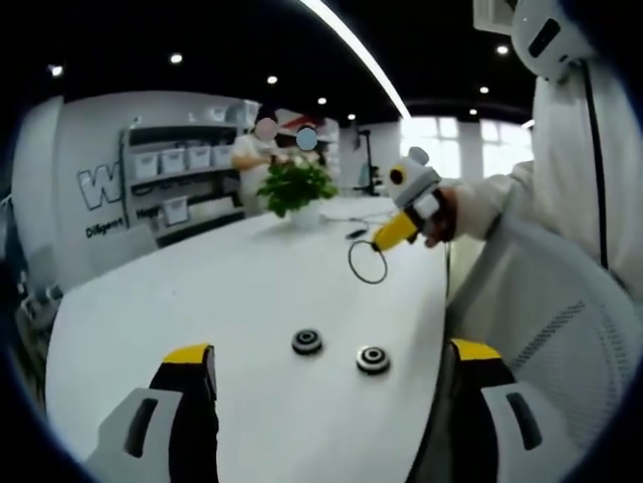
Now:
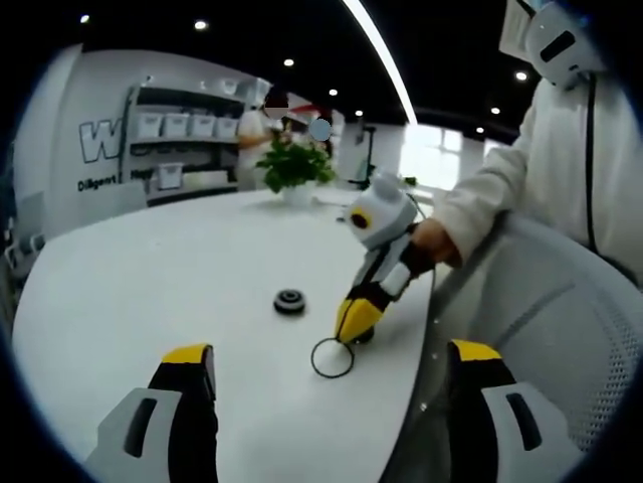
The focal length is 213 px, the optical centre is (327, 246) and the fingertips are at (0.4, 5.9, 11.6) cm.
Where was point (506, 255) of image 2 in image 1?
[518, 264]
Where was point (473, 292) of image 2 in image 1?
[488, 306]
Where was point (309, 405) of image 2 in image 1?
[329, 436]
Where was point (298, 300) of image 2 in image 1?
[315, 340]
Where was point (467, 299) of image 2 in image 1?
[482, 313]
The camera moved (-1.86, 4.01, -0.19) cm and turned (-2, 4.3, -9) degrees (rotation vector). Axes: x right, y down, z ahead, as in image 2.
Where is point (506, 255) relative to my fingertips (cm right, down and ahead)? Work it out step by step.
Same point in image 1: (518, 264)
Lens distortion: too large to triangulate
Depth ≈ 21.7 cm
Right of the camera ≈ 24.8 cm
Down from the camera ≈ 1.2 cm
From the fingertips = (right, down, depth) - fingertips = (24.8, 1.2, 21.7) - (0.4, 5.9, 11.6) = (24.4, -4.7, 10.1) cm
Is that point where the fingertips would close? no
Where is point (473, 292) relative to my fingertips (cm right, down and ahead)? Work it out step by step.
Same point in image 1: (488, 306)
Lens distortion: too large to triangulate
Depth ≈ 26.3 cm
Right of the camera ≈ 22.2 cm
Down from the camera ≈ 6.9 cm
From the fingertips = (right, down, depth) - fingertips = (22.2, 6.9, 26.3) - (0.4, 5.9, 11.6) = (21.8, 1.0, 14.7) cm
Is that point where the fingertips would close? no
